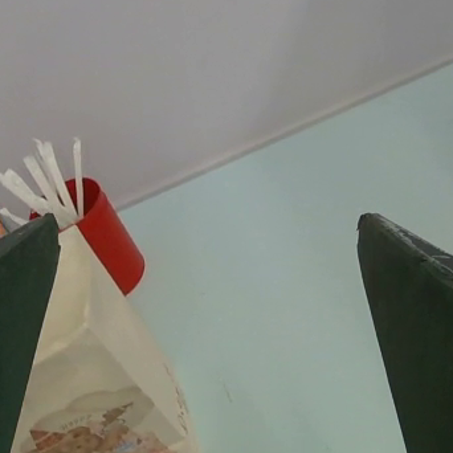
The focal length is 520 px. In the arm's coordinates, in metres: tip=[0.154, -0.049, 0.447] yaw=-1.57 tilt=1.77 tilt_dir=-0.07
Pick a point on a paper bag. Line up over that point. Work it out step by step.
Paper bag: pixel (105, 412)
Spot straight below the gripper: below the picture
Offset right in the picture ≈ -0.183 m
Offset up in the picture ≈ 0.100 m
Picture right, in the arm's axes = (cos(yaw), sin(yaw)) = (cos(-1.57), sin(-1.57)) = (0.001, -1.000)
Picture up, in the arm's axes = (-sin(yaw), cos(yaw)) = (1.000, 0.001)
Move = offset right · picture right + offset up · picture up = -0.183 · (0.001, -1.000) + 0.100 · (1.000, 0.001) = (0.100, 0.183) m
Target = tip + move = (0.154, -0.049) + (0.100, 0.183) = (0.254, 0.134) m
Length of the move = √(0.100² + 0.183²) = 0.209 m
Lined up before the move (within 0.02 m)? 0.209 ≥ 0.02, so no
